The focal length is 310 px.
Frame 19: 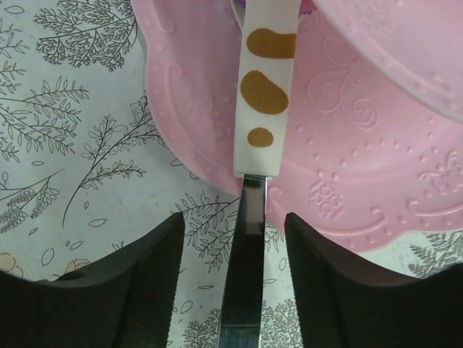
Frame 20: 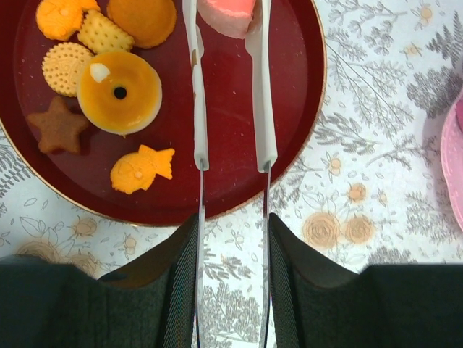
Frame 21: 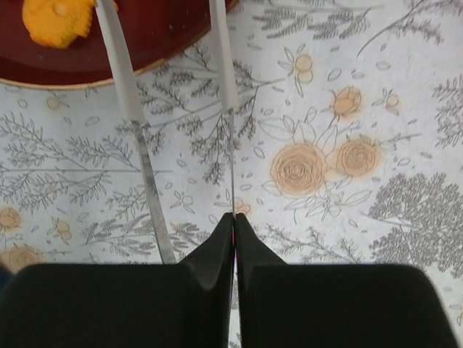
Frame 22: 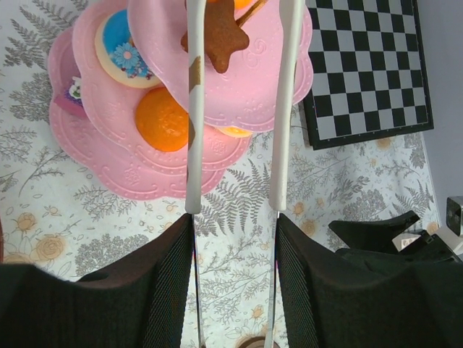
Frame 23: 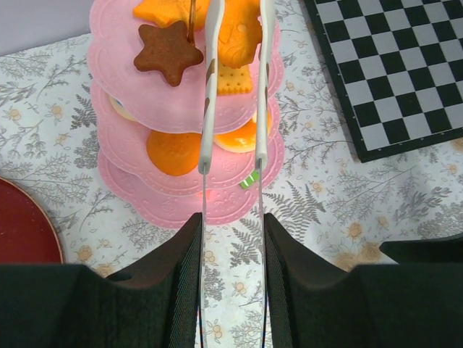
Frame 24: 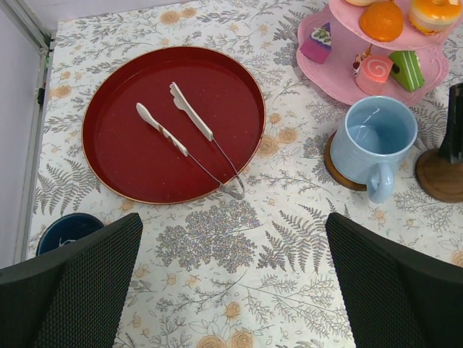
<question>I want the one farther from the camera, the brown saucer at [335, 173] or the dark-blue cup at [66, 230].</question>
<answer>the brown saucer</answer>
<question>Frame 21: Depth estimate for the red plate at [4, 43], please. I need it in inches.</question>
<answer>8in</answer>
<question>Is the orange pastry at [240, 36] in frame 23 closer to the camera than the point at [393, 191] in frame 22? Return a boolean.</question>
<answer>true</answer>
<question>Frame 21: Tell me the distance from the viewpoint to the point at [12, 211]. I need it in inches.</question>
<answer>10in</answer>
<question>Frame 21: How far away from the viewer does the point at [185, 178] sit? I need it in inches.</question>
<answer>9in</answer>
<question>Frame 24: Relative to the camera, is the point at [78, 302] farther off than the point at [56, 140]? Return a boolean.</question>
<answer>false</answer>
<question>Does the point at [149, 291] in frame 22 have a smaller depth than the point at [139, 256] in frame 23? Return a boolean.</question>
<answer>true</answer>
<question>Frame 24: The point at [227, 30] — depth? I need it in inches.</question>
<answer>24in</answer>
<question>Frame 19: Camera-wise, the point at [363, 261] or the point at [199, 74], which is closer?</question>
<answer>the point at [363, 261]</answer>
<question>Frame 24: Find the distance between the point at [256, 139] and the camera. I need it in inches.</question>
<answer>20in</answer>
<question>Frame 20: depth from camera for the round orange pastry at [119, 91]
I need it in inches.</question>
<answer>11in</answer>
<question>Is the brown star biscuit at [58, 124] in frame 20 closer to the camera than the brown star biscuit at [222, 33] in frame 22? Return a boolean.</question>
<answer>false</answer>
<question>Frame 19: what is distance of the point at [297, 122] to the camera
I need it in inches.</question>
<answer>7in</answer>
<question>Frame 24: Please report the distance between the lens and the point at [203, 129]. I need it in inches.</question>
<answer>19in</answer>
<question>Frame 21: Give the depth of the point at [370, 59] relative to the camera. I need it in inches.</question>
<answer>8in</answer>
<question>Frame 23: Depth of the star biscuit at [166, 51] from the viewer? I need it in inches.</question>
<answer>9in</answer>
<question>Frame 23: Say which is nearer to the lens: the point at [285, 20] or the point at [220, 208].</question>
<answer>the point at [220, 208]</answer>
